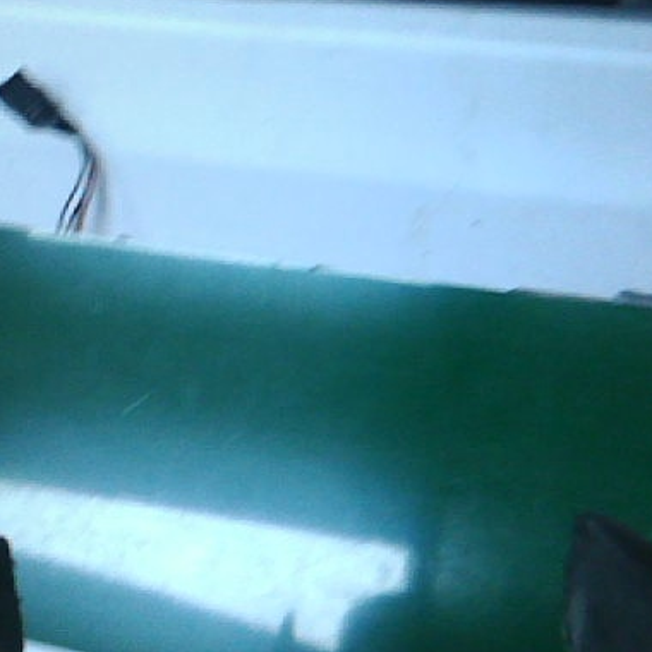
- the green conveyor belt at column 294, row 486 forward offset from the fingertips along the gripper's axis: 14.5 centimeters.
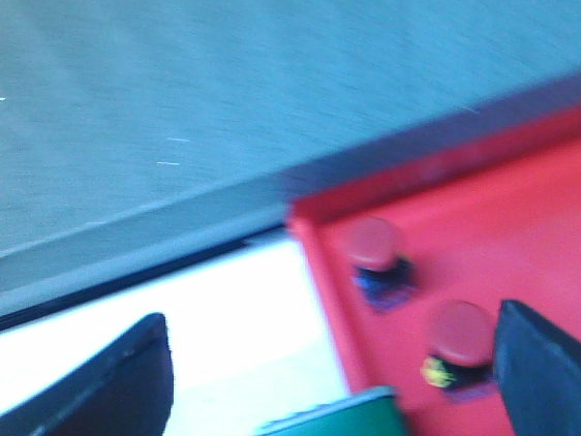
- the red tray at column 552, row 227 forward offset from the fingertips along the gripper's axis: 27.3 centimeters.
